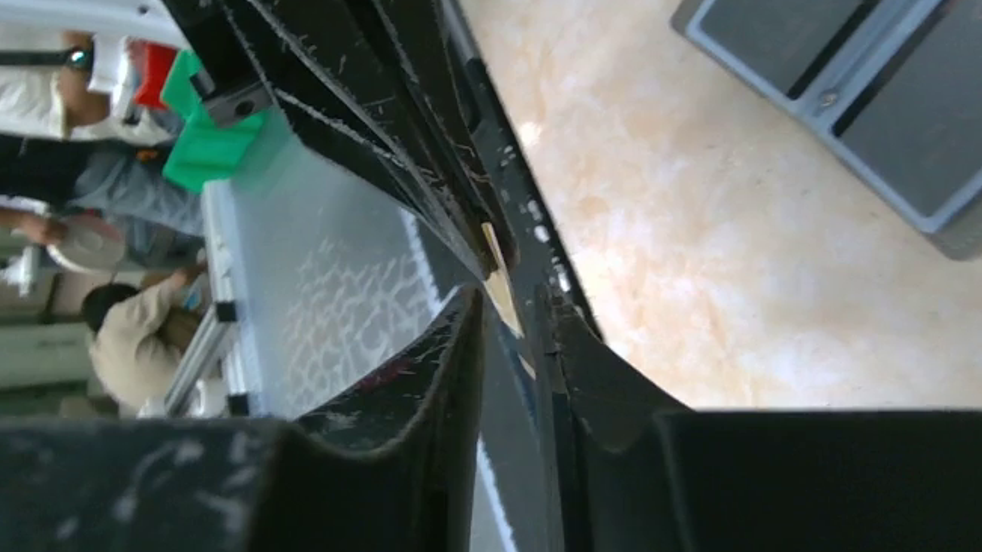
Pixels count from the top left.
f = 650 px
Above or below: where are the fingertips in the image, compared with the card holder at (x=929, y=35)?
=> Below
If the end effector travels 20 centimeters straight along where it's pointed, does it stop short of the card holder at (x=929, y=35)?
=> No
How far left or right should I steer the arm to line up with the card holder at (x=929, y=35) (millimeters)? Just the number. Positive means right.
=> 146
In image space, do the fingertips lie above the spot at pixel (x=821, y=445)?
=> Yes
